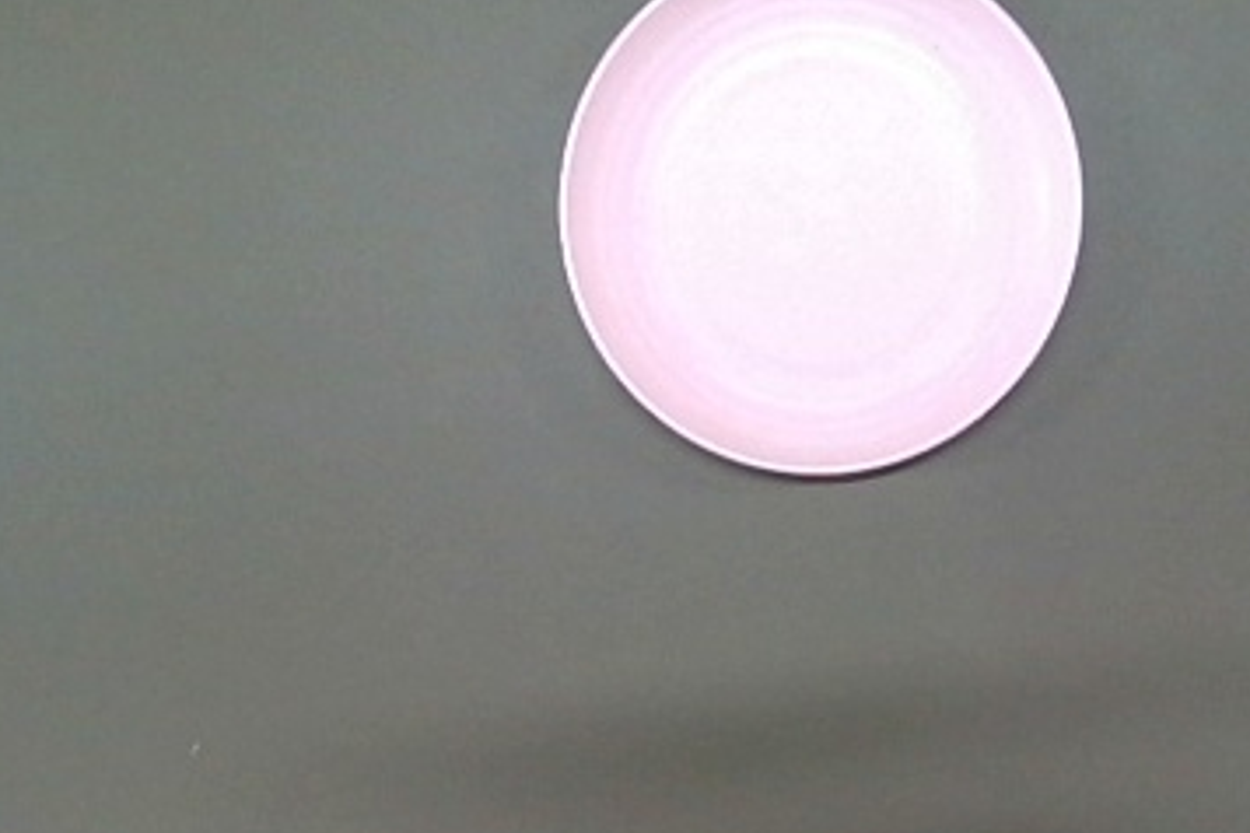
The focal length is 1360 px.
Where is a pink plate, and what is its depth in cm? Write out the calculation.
Pixel: (821, 183)
Edge pixels: (561, 206), (1080, 206)
Apparent size = 1080 − 561 = 519 px
True size ≈ 19.5 cm
Depth = focal length × true size ÷ apparent size = 1360 × 19.5 ÷ 519 = 51.1 cm
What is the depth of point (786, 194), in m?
0.524
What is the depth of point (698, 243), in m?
0.529
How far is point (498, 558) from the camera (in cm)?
55.7
